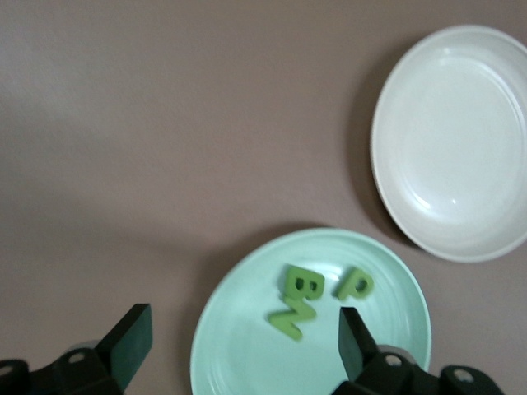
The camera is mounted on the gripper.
Which way and how far, horizontally and vertically, to line the fingers up with the green plate @ (242, 355)? I need it in centimeters. Answer in a sentence.
To line the gripper up with the green plate @ (242, 355), it should move 0.8 centimetres to the left and 6.7 centimetres down.
What's the approach distance from the fingertips to the green plate @ (242, 355)? I need it in centimeters. Answer in a sentence.
Ignoring sideways offset, the green plate @ (242, 355) is ahead of the fingertips along the gripper's pointing direction by 8.0 centimetres.
